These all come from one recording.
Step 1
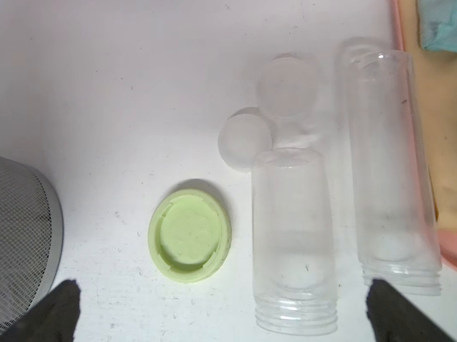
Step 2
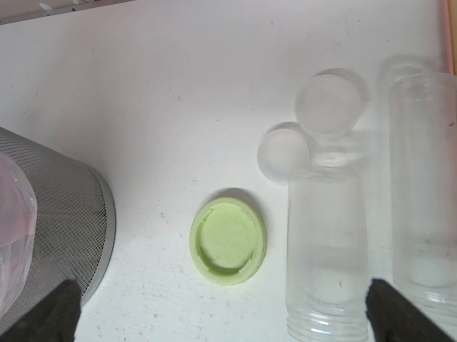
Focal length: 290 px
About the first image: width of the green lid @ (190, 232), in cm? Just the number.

8.1

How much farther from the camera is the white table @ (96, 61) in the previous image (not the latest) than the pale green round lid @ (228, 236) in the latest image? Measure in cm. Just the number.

7.9

